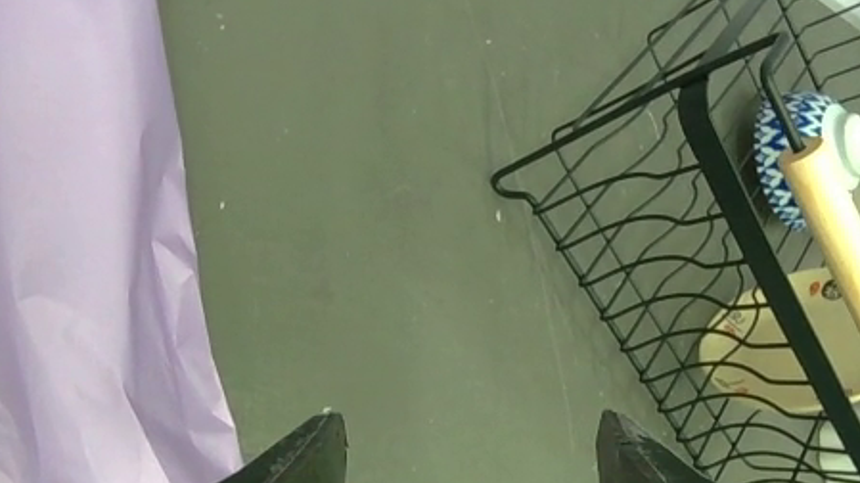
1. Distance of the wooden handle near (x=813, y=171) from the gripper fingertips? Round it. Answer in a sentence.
Distance from the claw tips to the wooden handle near (x=813, y=171) is estimated at 8 inches.
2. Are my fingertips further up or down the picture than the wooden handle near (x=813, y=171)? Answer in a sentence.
In the picture, the fingertips appear further down.
